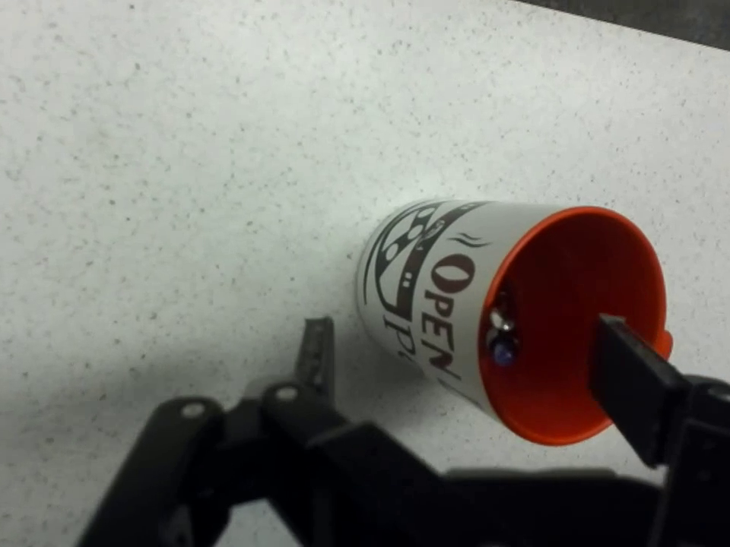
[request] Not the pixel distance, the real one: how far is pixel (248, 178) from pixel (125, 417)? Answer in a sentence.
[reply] A straight line from pixel (248, 178) to pixel (125, 417) would be 10.8 cm long.
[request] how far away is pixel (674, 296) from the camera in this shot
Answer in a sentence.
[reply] The z-distance from the camera to pixel (674, 296) is 34.4 cm.
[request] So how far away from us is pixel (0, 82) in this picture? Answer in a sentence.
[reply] The camera depth at pixel (0, 82) is 18.9 cm.
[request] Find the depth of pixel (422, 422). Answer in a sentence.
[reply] Pixel (422, 422) is at a depth of 28.1 cm.
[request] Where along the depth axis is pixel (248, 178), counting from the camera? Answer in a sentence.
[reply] Pixel (248, 178) has a depth from the camera of 22.7 cm.
